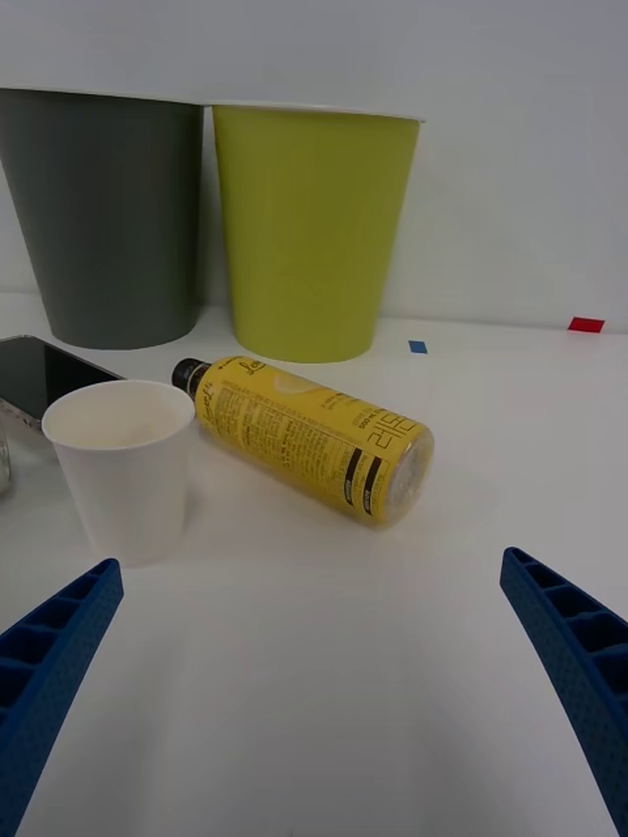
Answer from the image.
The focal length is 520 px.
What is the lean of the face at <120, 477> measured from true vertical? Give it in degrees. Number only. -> 7
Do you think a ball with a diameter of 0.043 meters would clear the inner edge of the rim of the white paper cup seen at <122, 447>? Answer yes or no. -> Yes
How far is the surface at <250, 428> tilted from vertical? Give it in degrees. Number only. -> 8
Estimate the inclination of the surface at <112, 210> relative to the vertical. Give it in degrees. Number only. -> 9
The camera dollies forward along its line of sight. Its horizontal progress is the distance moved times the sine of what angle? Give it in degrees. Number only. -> 60
